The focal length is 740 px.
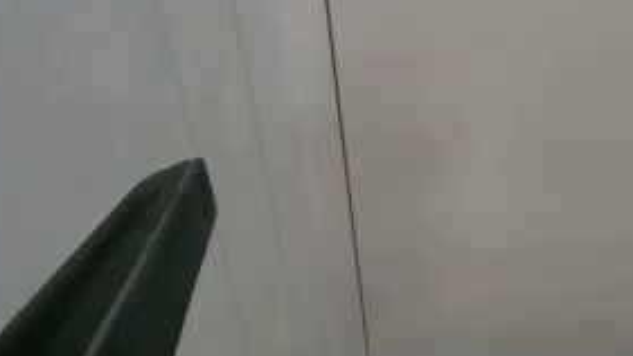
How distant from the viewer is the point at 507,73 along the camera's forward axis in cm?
51.9

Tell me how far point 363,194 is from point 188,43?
0.287 metres

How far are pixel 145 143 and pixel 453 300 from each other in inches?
16.90

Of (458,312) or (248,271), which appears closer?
(248,271)

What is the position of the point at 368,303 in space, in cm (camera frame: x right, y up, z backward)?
(4.8, -11.3, -66.4)

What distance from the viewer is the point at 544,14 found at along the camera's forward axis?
0.490m

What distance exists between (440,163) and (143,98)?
32.6 centimetres

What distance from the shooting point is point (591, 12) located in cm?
48.5

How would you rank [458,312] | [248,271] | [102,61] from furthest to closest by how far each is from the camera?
[458,312], [248,271], [102,61]

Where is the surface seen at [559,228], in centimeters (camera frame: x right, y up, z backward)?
(20.4, -4.2, -59.2)

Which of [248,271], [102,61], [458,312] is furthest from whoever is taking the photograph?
[458,312]

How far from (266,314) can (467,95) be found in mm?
214

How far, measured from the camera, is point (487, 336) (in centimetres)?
67.7

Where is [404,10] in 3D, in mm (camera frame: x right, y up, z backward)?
(61, 114, -500)

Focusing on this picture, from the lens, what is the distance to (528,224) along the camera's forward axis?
59.4cm

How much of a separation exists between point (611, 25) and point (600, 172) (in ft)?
0.408

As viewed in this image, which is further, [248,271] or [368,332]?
[368,332]

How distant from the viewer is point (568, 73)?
1.683 feet

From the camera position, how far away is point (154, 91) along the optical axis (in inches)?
11.66

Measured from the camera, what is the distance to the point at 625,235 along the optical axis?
590 millimetres

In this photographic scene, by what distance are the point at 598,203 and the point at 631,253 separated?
0.066m

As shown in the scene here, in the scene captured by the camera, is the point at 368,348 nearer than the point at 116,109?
No

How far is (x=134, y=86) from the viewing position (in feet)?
0.914
